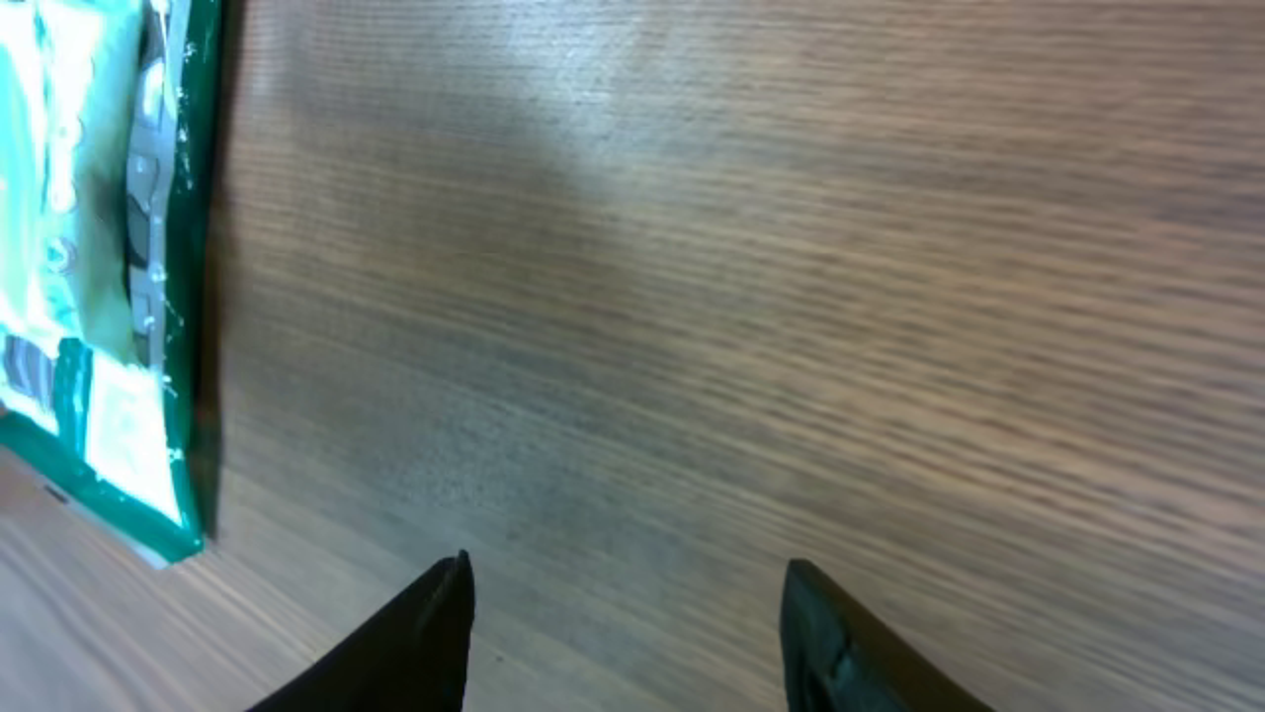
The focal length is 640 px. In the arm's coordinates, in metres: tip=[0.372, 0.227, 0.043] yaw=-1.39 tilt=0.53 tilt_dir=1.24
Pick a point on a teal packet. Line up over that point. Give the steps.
Teal packet: pixel (107, 60)
Where the gripper would land: (737, 473)
Offset right in the image: about -0.200 m
Offset up in the image: about 0.106 m
Image right, in the arm's axes = (cos(yaw), sin(yaw)) = (cos(-1.39), sin(-1.39)) = (0.180, -0.984)
Image up, in the arm's axes = (-sin(yaw), cos(yaw)) = (0.984, 0.180)
Move = offset right * image right + offset up * image up = -0.200 * (0.180, -0.984) + 0.106 * (0.984, 0.180) = (0.068, 0.216) m
New position = tip + move = (0.372, 0.227) + (0.068, 0.216) = (0.440, 0.443) m
Length of the move = sqrt(0.068^2 + 0.216^2) = 0.226 m
Lined up before moving (within 0.02 m)? 0.226 >= 0.02, so no
